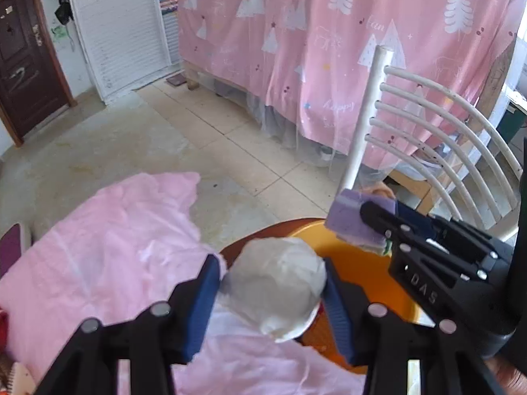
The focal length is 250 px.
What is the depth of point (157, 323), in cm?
6.8
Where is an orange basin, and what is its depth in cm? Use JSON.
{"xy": [368, 267], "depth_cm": 36.5}
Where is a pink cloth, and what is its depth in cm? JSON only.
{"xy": [111, 248], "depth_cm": 19.8}
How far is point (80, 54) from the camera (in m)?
1.673
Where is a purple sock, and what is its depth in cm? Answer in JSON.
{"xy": [349, 217], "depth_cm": 18.9}
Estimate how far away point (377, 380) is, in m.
0.047
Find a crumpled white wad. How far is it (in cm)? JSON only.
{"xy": [278, 286], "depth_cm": 9.5}
